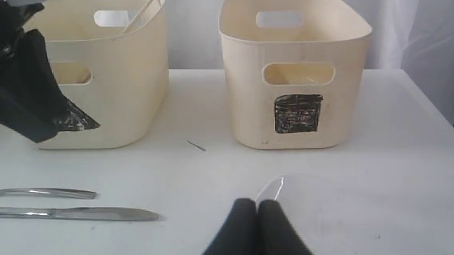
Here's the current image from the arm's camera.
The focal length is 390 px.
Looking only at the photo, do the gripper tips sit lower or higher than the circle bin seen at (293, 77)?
lower
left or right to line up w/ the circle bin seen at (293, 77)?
right
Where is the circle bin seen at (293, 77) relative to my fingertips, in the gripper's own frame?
5.6 centimetres to the right / 5.3 centimetres down / 39.9 centimetres forward
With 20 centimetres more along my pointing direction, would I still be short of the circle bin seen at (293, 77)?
yes
